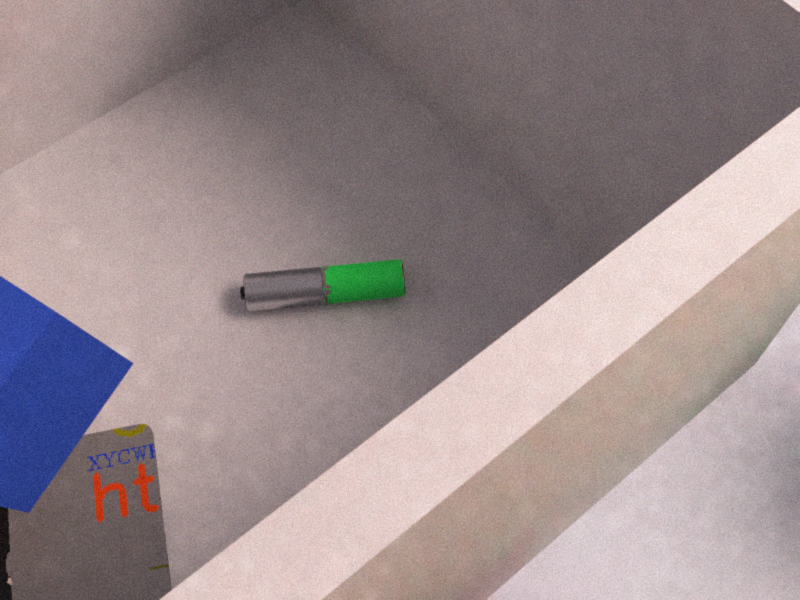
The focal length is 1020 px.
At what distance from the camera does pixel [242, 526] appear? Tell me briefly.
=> Close to 256 mm.
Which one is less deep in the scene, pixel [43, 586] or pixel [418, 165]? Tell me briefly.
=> Pixel [43, 586], it seems.
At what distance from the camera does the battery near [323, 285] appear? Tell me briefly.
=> Maybe 279 mm.
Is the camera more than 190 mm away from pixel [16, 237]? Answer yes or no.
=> yes
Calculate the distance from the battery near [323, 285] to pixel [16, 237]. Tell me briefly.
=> approx 93 mm
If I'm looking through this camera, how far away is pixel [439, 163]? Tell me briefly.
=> About 311 mm.
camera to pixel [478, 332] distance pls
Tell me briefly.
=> About 283 mm from the camera.
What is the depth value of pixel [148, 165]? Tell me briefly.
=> Roughly 310 mm.
